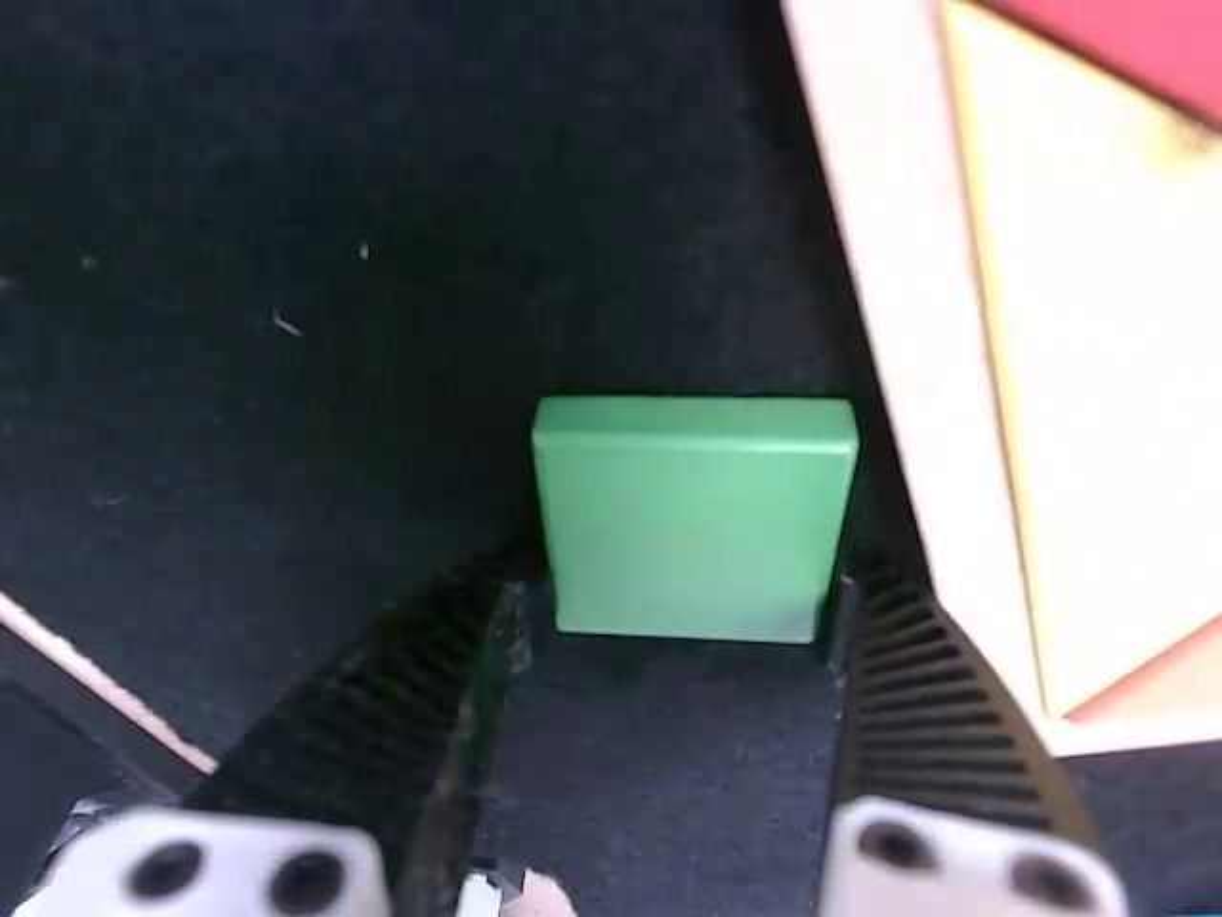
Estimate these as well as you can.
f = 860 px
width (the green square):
0.04 m
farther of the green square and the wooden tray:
the green square
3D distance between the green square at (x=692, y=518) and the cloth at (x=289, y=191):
0.06 m
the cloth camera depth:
0.09 m
